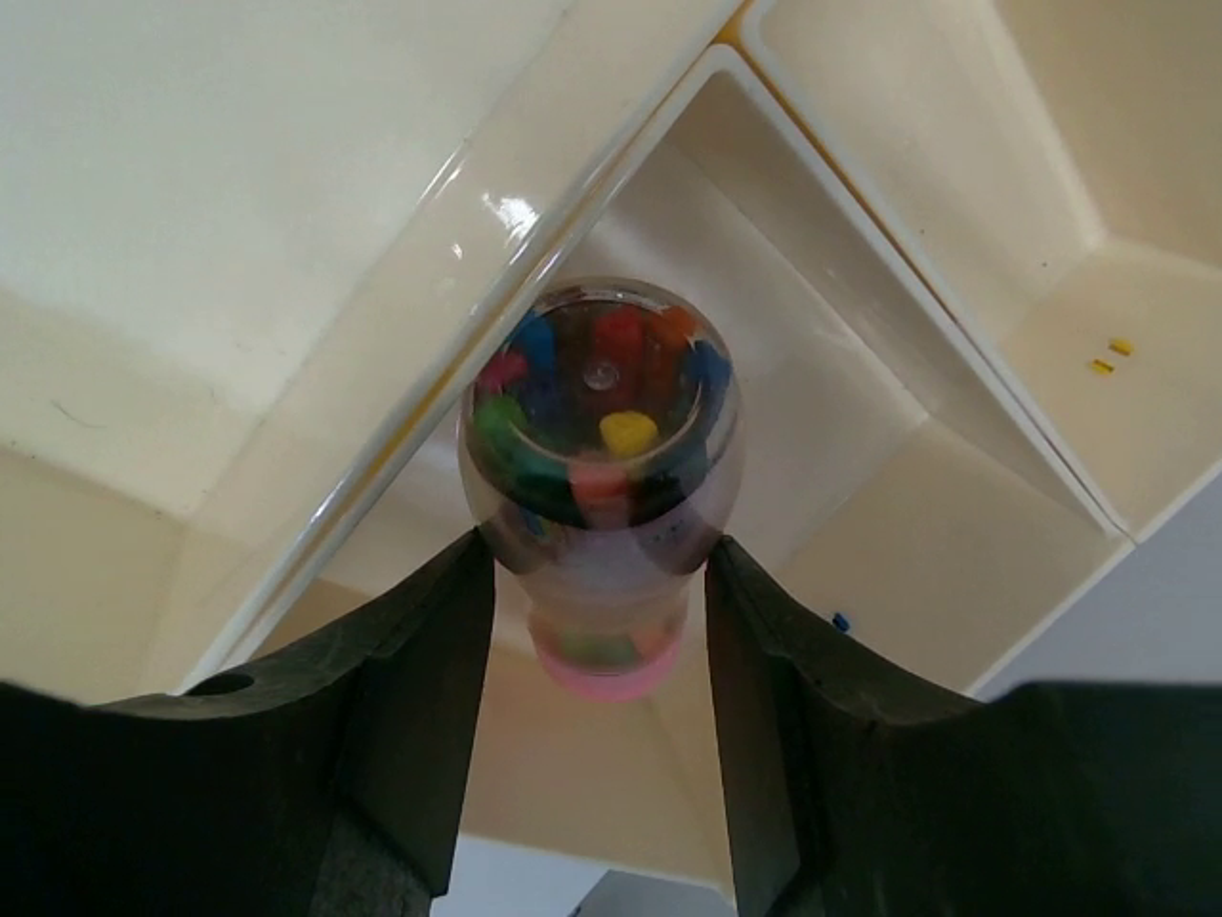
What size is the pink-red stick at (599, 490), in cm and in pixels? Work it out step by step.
Physical size: about 1.0 cm
Edges: (599, 463), (599, 528)
Size in pixels = 528 - 463 = 65 px
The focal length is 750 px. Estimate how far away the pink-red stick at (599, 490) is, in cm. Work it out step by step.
Distance = focal length * physical size / size in pixels = 750 * 1.0 / 65 = 11.5 cm
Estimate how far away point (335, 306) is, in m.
0.162
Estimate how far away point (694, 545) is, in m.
0.127
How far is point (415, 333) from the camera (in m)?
0.120
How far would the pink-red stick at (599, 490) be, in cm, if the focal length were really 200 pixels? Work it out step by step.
Distance = focal length * physical size / size in pixels = 200 * 1.0 / 65 = 3.1 cm
